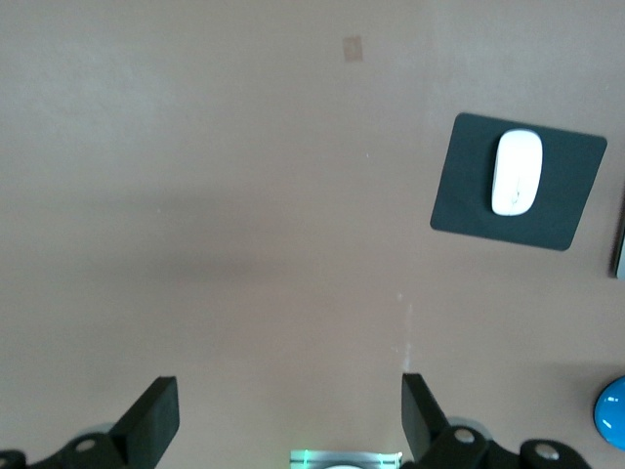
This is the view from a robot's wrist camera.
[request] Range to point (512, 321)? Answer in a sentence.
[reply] The camera sees point (512, 321) at a depth of 0.580 m.
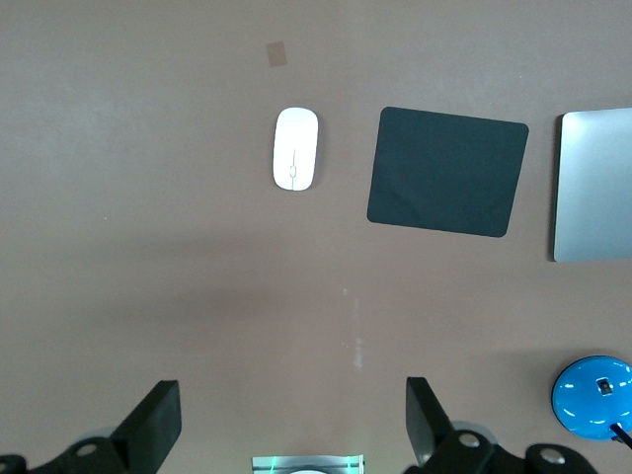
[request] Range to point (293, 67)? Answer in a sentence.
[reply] The camera sees point (293, 67) at a depth of 0.521 m.
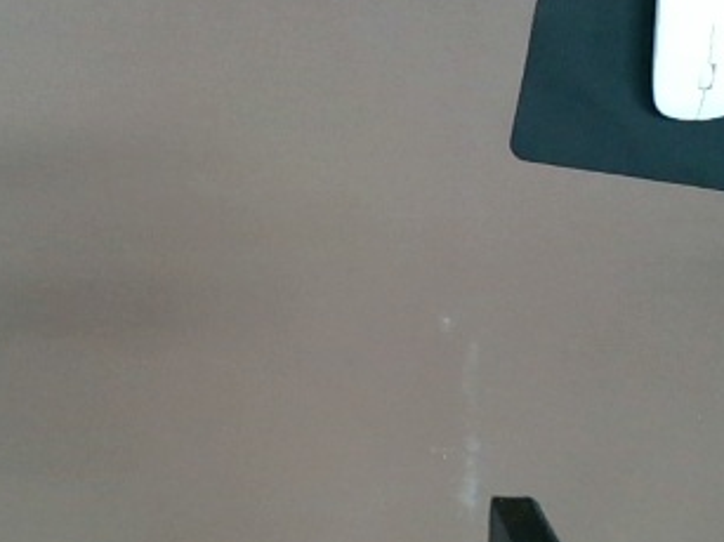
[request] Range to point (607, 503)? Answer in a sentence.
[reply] The camera sees point (607, 503) at a depth of 0.633 m.
